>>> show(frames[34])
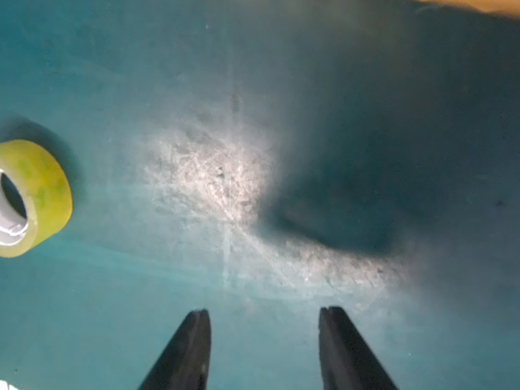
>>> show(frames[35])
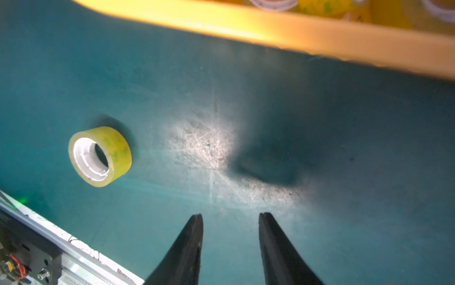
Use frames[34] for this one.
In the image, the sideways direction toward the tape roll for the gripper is left.
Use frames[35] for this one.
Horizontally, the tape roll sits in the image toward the left.
